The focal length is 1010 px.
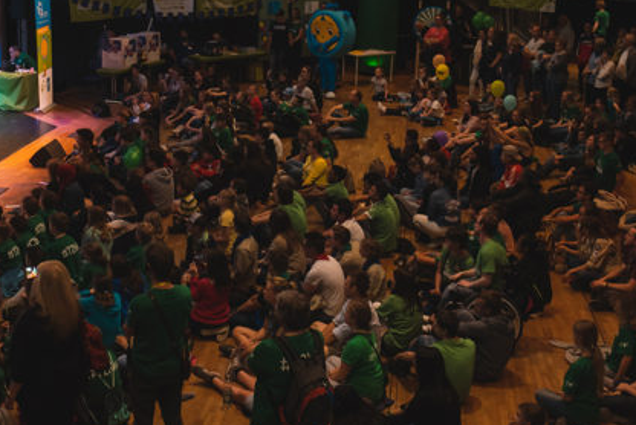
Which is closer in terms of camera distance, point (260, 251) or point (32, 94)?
point (260, 251)

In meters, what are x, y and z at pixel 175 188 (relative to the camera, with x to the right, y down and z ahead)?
(-1.59, -0.26, 11.12)

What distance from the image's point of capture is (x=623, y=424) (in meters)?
6.83

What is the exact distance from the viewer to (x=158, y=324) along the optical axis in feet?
16.6

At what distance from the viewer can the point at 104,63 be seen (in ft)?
55.7

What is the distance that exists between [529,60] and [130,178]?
27.7 feet

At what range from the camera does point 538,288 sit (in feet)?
27.6

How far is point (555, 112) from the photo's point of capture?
15.8 meters

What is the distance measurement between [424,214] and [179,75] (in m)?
6.77

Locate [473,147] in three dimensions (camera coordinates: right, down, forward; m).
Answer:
(1.76, -0.76, 12.01)

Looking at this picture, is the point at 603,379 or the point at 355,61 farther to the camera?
the point at 355,61

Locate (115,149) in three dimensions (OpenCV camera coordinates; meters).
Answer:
(-2.39, -0.75, 11.70)

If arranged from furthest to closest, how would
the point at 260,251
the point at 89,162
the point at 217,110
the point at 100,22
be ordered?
the point at 100,22 > the point at 217,110 > the point at 89,162 > the point at 260,251

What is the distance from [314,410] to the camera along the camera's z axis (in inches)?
196

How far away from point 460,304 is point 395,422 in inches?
78.2

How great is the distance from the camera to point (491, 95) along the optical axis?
1667cm

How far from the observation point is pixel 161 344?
5.10 meters

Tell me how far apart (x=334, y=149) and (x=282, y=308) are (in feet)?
22.9

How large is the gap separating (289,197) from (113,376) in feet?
11.7

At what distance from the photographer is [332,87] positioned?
61.2 feet

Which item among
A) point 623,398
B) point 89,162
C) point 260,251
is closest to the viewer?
point 623,398

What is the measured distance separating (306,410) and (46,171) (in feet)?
27.2
